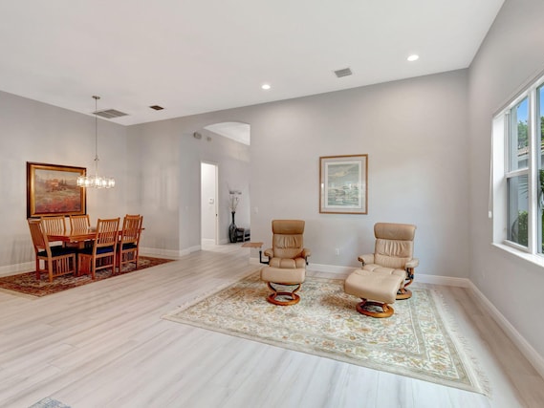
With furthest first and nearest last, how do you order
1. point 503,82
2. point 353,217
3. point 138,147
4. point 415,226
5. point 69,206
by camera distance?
point 138,147 → point 69,206 → point 353,217 → point 415,226 → point 503,82

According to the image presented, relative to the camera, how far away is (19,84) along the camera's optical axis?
4693 mm

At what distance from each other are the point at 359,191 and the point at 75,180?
237 inches

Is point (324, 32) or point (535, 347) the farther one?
point (324, 32)

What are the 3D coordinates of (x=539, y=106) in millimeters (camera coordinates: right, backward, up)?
(2295, -2319, 835)

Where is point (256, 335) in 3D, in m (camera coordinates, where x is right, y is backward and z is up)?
(-0.15, -2.74, -1.32)

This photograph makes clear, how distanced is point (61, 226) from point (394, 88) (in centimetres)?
657

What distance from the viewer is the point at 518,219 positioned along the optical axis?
2820 mm

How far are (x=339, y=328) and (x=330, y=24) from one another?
3.36m

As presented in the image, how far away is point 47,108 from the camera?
221 inches

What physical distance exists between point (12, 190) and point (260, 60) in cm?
518

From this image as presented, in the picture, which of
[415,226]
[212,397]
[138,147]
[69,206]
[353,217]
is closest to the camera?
[212,397]

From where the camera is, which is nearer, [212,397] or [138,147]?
[212,397]

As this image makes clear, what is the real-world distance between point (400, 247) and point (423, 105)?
7.66 feet

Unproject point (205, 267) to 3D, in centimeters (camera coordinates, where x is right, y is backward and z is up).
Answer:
(-136, -556, -128)

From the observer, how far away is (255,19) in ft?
9.88

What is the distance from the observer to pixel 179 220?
6.68 metres

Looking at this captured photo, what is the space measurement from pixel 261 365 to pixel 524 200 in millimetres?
2980

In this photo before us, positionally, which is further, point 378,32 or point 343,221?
point 343,221

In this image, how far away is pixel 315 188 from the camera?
5.16 m

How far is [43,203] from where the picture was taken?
5.56 m

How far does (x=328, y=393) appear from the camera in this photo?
193 centimetres

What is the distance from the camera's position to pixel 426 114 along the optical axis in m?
4.37
